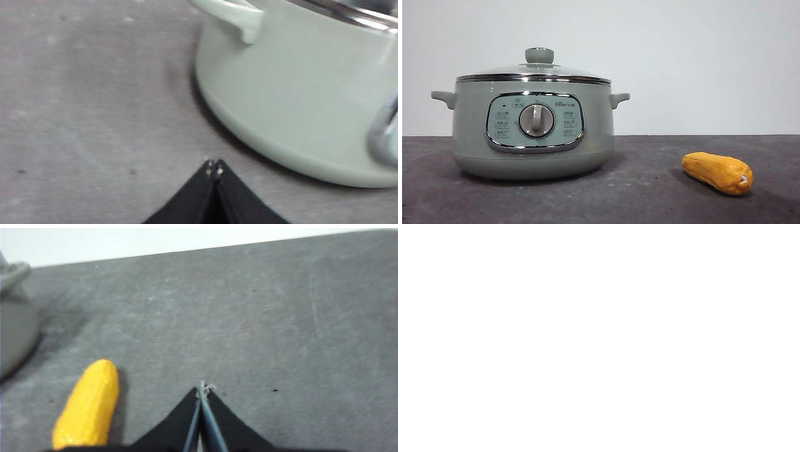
**How far forward is the pot at 331,75, measured from the fingertips along where the gripper points (centimetres)?**
about 10.4 cm

**Measure the sideways offset of the pot at 331,75 from the jaws. I need it in centimetres.**
right 7.2 cm

